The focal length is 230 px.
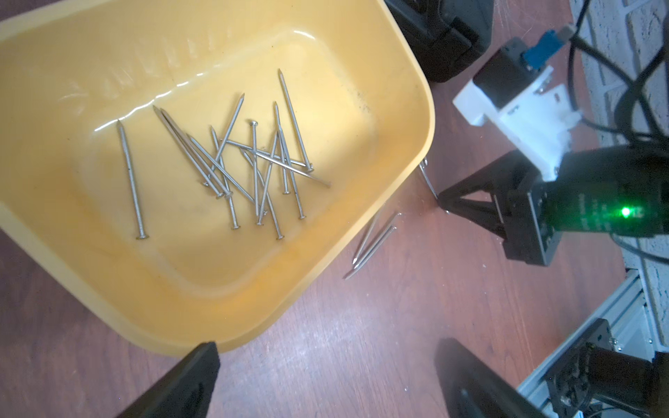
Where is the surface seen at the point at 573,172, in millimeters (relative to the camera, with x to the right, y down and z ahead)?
(177, -29, 170)

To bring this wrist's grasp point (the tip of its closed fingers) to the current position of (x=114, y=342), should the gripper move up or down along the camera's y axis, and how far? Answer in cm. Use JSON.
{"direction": "down", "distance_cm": 2.5}

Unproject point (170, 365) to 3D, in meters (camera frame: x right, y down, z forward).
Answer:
(-0.108, 0.096, 0.159)

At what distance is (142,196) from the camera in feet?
0.519

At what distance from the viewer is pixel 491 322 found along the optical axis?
0.296 meters

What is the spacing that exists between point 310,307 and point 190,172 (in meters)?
0.138

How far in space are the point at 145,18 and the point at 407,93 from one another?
0.182 meters

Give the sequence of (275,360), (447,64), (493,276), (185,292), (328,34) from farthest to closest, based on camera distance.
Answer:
(493,276) > (447,64) > (328,34) > (275,360) > (185,292)

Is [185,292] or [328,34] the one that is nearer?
[185,292]

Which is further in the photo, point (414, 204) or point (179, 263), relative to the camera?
point (414, 204)

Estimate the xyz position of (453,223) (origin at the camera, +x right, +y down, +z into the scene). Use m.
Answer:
(0.150, 0.009, 0.281)

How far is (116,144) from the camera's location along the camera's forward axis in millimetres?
155

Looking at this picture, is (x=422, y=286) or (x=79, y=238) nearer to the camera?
(x=79, y=238)

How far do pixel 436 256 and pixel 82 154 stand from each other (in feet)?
1.027

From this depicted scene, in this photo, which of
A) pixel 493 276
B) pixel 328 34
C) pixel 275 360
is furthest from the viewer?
pixel 493 276

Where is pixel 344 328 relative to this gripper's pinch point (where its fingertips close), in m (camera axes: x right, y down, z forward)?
(0.014, 0.047, 0.119)

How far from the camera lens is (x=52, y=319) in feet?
0.450

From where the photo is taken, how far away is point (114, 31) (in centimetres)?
12.3

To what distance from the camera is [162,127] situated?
0.166 m

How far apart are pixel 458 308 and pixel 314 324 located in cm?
17.9

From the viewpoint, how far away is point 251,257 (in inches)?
7.21

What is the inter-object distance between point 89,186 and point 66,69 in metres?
0.061

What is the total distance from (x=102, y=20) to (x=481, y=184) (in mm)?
283

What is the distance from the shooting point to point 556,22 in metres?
0.433

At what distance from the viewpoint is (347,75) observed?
0.762 feet

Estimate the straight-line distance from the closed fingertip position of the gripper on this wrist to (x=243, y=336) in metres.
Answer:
0.050

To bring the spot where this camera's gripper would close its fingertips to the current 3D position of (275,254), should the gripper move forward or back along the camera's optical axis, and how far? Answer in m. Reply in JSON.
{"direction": "forward", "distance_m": 0.094}
